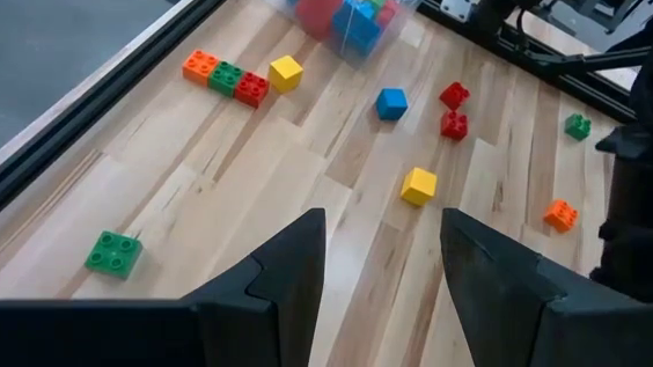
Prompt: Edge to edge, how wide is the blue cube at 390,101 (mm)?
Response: Looks like 40 mm.

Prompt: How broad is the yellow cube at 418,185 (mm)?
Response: About 36 mm across.

